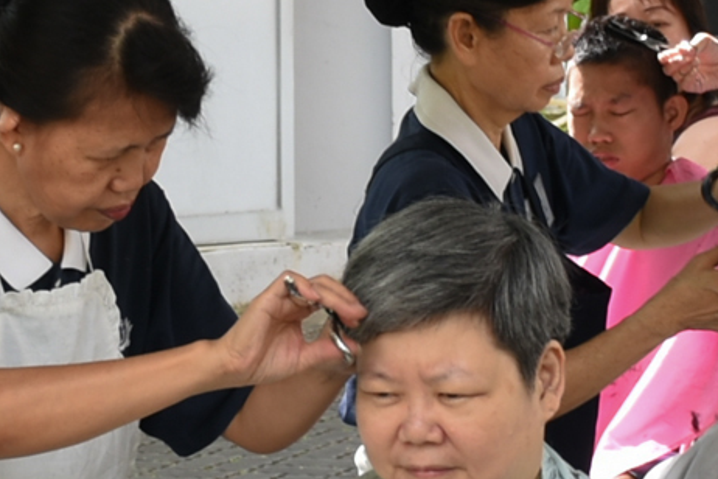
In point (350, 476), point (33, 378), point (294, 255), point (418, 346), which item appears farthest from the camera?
point (294, 255)

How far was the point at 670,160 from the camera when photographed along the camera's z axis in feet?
11.8

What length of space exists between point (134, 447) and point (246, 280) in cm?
515

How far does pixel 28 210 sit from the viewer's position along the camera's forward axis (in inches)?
79.6

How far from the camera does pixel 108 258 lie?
84.2 inches

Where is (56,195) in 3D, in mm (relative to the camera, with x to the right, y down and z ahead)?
(-321, -47, 1961)

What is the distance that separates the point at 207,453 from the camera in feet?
20.2

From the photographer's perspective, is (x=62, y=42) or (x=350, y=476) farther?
(x=350, y=476)

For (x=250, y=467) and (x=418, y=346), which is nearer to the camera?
(x=418, y=346)

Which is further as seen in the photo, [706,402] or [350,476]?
[350,476]

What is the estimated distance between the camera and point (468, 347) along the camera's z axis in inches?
83.9

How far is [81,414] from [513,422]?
0.58 metres

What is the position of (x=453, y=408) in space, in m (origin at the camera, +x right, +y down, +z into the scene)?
(0.11, 0.20, 2.14)

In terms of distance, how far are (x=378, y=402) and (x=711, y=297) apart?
0.48 metres

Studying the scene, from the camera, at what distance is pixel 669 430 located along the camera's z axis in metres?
3.22

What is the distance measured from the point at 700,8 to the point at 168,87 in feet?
7.45

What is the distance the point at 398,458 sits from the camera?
217 cm

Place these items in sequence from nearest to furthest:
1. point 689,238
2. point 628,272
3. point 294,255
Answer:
point 689,238, point 628,272, point 294,255

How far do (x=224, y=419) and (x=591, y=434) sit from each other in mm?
829

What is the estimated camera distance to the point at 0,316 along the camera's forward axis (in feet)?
6.53

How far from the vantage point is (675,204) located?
9.38ft

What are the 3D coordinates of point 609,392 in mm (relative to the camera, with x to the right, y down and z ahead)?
(464, 283, 3390)

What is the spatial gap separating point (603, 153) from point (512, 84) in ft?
3.57
